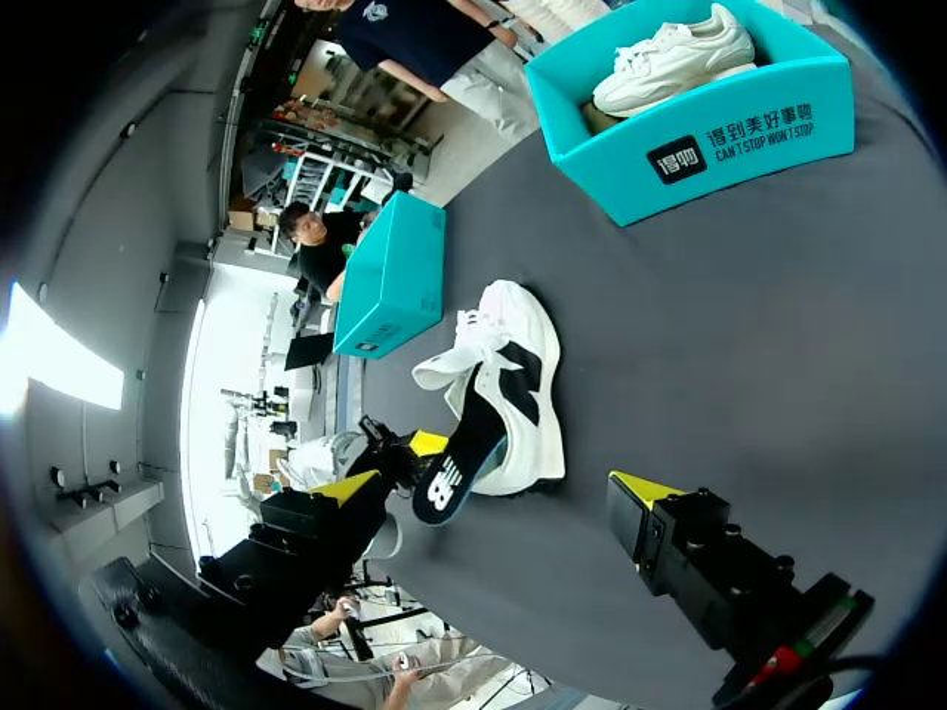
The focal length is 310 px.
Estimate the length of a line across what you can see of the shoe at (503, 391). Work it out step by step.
Actual size ≈ 24.3 cm
Endpoints: (464, 313), (549, 480)
Size in the image = √((549 - 464)² + (480 - 313)²) = 187 px
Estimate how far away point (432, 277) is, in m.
0.630
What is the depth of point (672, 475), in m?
0.264
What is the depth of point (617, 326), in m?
0.338
